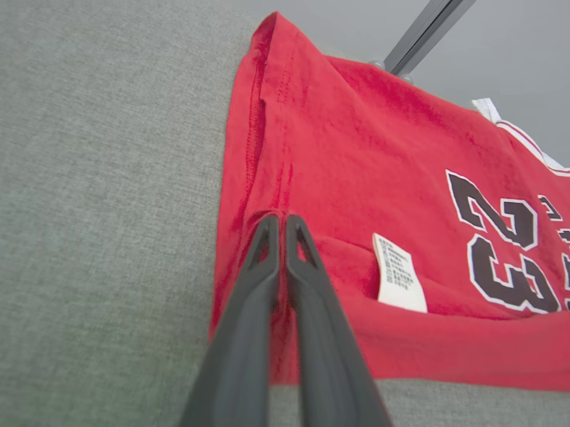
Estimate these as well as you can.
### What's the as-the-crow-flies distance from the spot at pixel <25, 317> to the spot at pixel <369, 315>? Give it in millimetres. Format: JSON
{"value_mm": 121}

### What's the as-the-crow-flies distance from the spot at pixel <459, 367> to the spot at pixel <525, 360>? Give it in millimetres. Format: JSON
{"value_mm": 44}

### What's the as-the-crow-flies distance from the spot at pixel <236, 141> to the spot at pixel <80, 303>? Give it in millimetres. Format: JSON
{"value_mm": 101}

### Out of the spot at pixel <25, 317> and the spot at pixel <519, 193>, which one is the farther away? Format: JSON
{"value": "spot at pixel <519, 193>"}

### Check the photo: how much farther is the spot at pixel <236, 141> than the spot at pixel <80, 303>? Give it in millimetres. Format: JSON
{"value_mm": 55}

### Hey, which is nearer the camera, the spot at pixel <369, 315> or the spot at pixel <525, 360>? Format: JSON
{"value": "spot at pixel <369, 315>"}

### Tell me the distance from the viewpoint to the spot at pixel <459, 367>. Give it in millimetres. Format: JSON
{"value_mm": 137}

